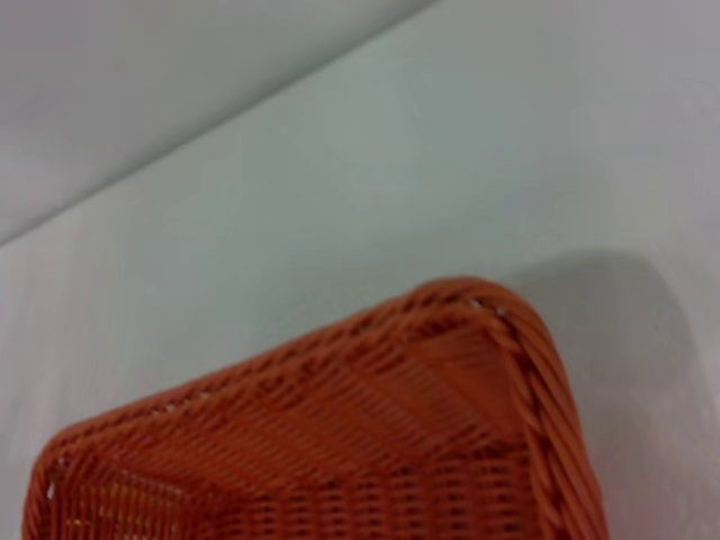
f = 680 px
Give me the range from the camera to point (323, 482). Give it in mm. It's about 326 mm away.
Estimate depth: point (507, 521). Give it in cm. It's 26.5 cm away.
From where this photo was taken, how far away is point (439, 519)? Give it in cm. The camera is 28.3 cm from point (439, 519).
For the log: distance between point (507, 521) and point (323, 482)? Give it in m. Approximately 0.096 m.
